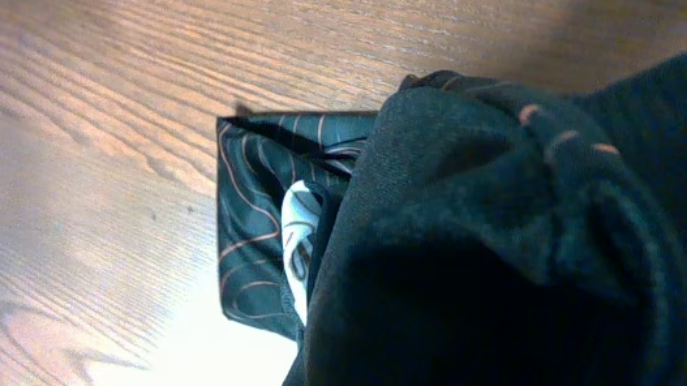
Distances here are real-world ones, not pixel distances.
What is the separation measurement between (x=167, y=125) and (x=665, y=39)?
1.078 feet

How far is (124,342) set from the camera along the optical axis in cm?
39.2

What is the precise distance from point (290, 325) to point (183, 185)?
13.9 centimetres

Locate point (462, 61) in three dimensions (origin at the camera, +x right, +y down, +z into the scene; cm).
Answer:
(7.2, -7.9, 25.6)

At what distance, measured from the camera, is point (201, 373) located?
0.367m

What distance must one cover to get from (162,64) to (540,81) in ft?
0.874

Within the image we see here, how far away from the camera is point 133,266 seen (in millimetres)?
371

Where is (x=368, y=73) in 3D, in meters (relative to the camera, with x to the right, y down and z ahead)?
(0.016, -0.077, 0.275)

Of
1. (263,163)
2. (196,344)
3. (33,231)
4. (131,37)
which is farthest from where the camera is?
(33,231)

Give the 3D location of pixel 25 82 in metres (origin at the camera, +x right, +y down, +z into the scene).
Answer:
(-0.278, -0.096, 0.375)

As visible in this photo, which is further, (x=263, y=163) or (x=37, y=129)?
(x=37, y=129)

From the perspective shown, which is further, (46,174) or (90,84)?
(46,174)

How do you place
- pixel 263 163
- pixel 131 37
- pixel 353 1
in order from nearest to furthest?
pixel 353 1 < pixel 263 163 < pixel 131 37

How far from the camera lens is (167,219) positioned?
0.350 metres

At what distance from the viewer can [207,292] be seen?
13.75 inches

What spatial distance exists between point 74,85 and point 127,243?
0.139 m

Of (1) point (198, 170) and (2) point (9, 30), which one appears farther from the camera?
(2) point (9, 30)

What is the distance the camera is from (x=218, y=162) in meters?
0.320

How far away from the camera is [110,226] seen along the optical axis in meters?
0.372

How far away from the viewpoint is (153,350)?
382 millimetres

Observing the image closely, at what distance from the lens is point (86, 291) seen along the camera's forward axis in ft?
1.299

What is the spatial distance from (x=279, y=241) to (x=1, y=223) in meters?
0.309

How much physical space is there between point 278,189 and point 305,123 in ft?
0.169
